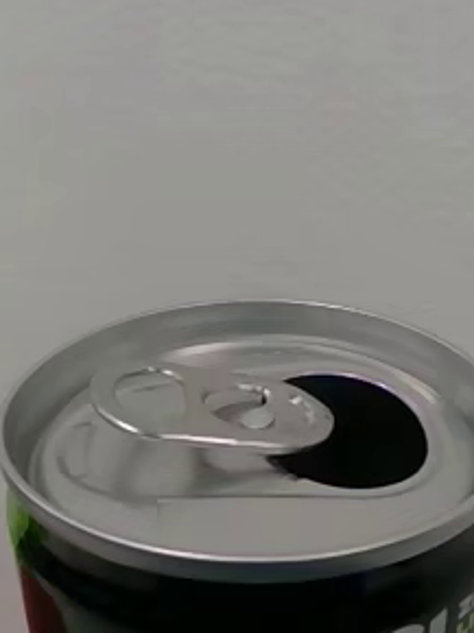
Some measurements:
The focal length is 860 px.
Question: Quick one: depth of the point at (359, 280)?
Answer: Somewhere near 19.9 centimeters.

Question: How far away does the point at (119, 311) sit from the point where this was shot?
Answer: That's 23.1 centimeters.

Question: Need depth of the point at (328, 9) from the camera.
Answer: 18.7 centimeters.

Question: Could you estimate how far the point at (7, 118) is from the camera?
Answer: I'd estimate 23.2 centimeters.

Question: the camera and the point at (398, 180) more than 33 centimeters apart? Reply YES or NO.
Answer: NO.

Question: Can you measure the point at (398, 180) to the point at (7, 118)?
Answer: That's roughly 10.7 centimeters.

